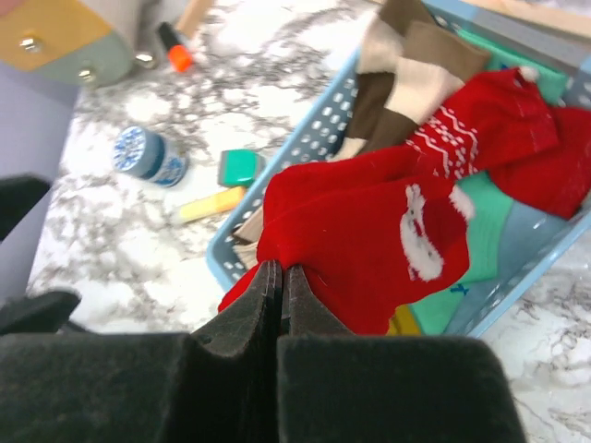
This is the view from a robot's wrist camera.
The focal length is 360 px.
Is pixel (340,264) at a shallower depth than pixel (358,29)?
Yes.

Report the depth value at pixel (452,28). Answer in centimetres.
I'd estimate 27.5 cm.

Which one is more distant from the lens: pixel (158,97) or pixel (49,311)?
It's pixel (158,97).

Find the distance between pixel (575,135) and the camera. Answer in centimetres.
Its depth is about 25.0 cm.

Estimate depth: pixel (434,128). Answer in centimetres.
It's about 28.3 cm away.

